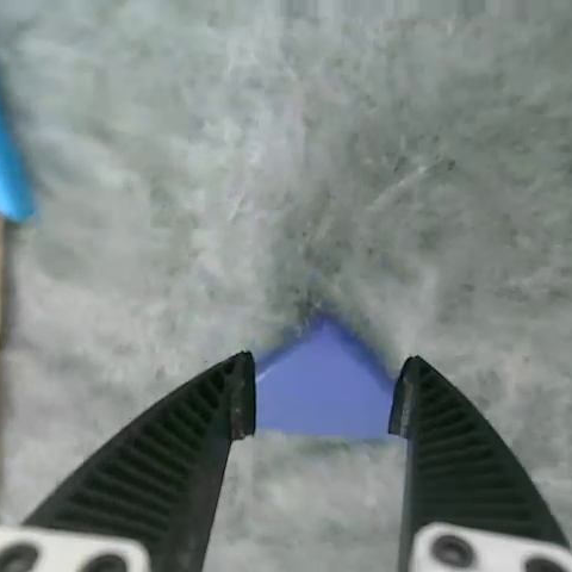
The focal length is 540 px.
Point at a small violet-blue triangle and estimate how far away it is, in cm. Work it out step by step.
Position in the image: (321, 387)
Endpoints: (321, 437), (330, 318)
Span in pixels = √((330 - 321)² + (437 - 318)²) = 119 px
Actual span ≈ 3.2 cm
Depth = focal length · actual span / span in pixels = 540 · 3.2 / 119 = 14.5 cm
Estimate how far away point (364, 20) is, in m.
0.113
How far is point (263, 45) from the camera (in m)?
0.115
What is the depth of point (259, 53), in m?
0.116
